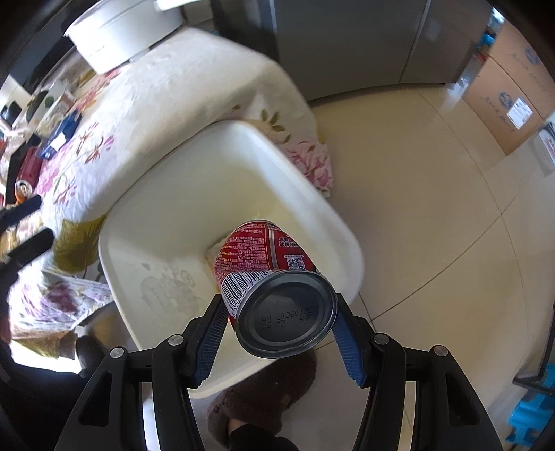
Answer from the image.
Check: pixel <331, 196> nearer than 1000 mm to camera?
Yes
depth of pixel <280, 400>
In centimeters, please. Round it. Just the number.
33
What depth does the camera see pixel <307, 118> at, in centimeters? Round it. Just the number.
23
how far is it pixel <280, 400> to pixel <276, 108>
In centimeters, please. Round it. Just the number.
46
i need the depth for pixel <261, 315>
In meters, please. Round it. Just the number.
0.09
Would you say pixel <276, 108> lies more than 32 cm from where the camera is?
No
